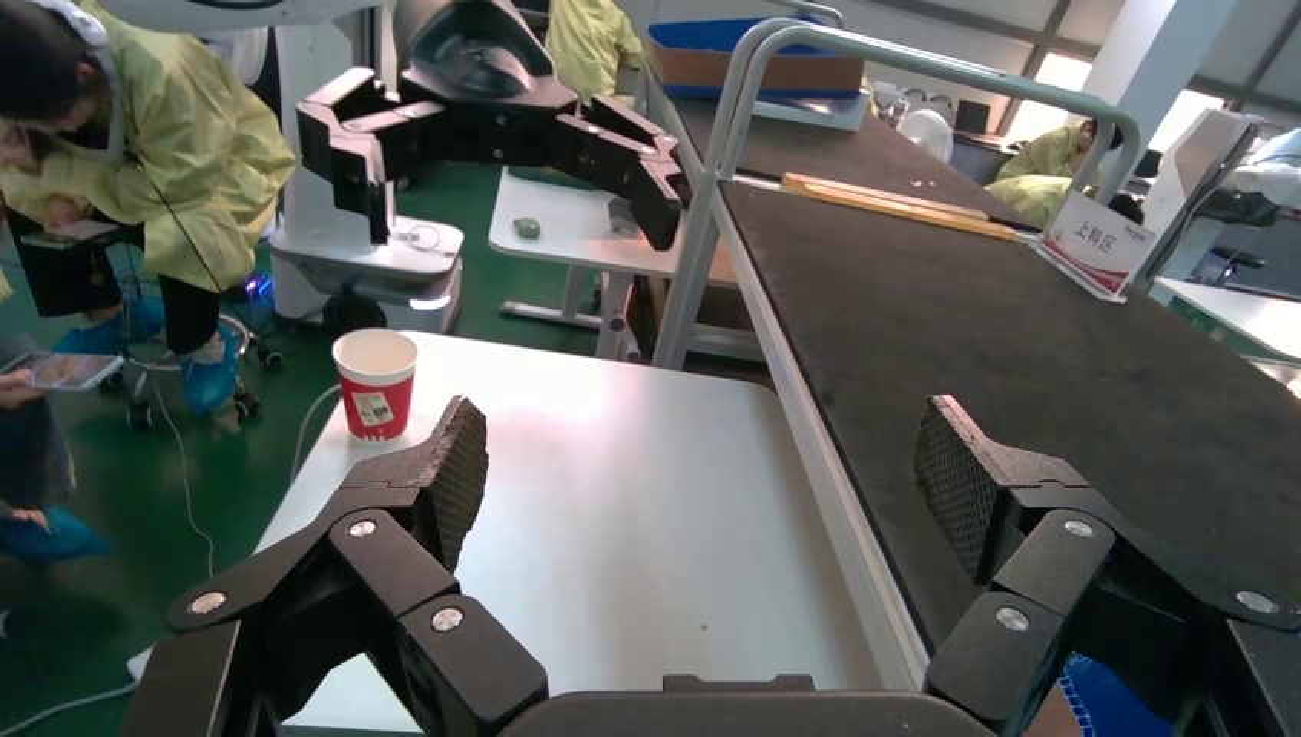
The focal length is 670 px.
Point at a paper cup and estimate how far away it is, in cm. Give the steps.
Position in the image: (376, 352)
Edges: (370, 329), (393, 438)
Size in pixels = sqrt((393 - 370)**2 + (438 - 329)**2) = 111 px
True size ~ 11.4 cm
Distance = focal length * true size / size in pixels = 670 * 11.4 / 111 = 68.8 cm
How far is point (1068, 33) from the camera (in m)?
3.447
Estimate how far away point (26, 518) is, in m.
1.059
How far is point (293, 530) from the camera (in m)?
0.594
